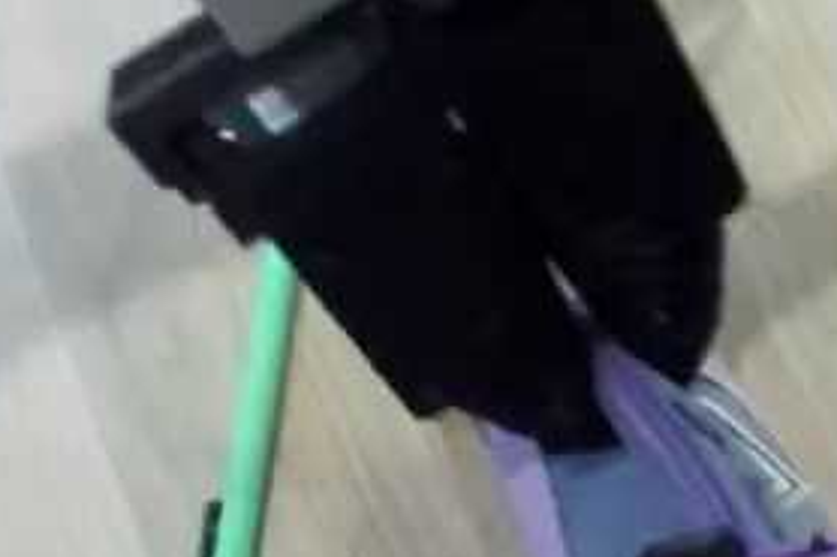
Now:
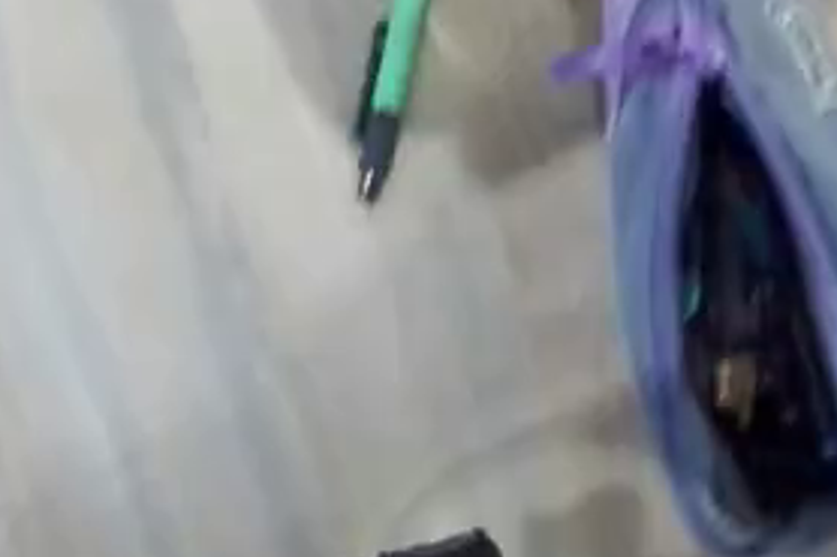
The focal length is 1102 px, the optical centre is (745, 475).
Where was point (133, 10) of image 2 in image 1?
out of view
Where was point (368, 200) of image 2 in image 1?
out of view
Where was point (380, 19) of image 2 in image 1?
[211, 498]
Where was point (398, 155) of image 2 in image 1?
out of view
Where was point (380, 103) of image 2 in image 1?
out of view
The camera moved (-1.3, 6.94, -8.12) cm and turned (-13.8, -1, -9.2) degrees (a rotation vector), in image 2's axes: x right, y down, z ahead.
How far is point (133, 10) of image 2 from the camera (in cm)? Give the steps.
Match in image 1: out of view, so can't triangulate
Depth by eye: about 39.3 cm
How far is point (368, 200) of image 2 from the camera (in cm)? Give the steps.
Match in image 1: out of view, so can't triangulate
Depth by eye: about 40.2 cm
